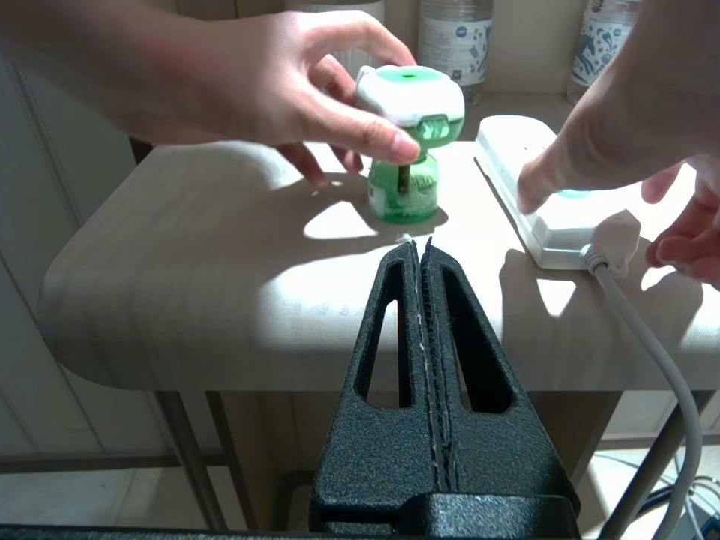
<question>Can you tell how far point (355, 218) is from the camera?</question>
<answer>0.309 m.</answer>
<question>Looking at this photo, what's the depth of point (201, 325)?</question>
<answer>0.262 m.</answer>
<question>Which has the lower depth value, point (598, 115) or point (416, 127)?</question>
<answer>Point (598, 115).</answer>
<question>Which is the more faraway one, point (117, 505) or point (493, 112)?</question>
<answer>Point (117, 505).</answer>
